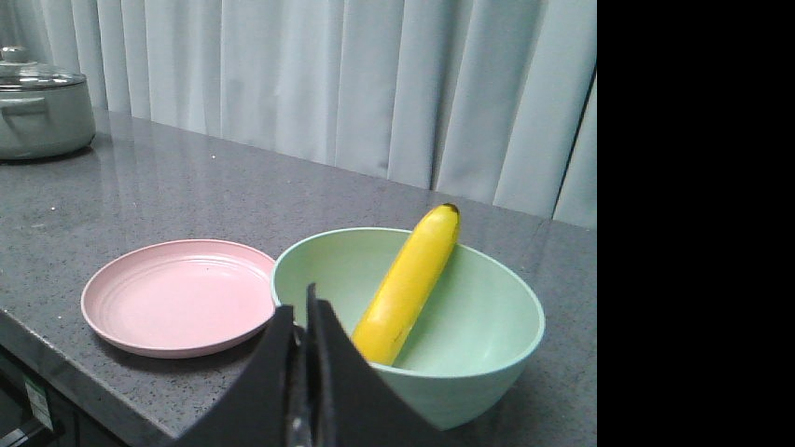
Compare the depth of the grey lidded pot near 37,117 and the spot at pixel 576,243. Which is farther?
The grey lidded pot near 37,117.
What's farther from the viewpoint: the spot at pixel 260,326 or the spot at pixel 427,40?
The spot at pixel 427,40.
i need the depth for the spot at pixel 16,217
~65.3 cm.
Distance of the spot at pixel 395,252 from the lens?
~44.2 cm.
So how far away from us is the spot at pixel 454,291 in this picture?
~41.9 cm.
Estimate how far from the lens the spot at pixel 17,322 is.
~44.2 cm.
